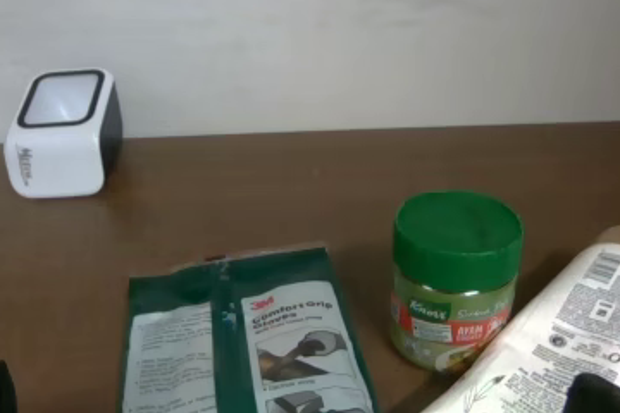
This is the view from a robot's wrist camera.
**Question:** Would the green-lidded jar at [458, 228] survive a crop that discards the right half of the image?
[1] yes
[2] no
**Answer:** [2] no

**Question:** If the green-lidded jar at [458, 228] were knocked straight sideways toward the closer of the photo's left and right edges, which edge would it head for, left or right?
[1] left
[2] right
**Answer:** [2] right

